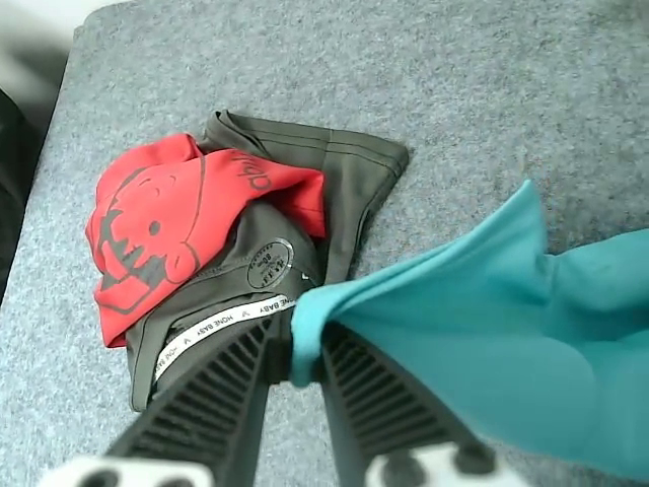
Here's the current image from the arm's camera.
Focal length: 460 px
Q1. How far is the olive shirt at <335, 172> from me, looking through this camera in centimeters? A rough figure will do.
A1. 31 centimeters.

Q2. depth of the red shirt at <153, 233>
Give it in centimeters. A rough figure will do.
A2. 29 centimeters.

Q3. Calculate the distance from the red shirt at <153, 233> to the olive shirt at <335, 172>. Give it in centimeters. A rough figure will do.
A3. 12 centimeters.

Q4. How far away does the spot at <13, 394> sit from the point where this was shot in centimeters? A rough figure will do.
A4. 39 centimeters.

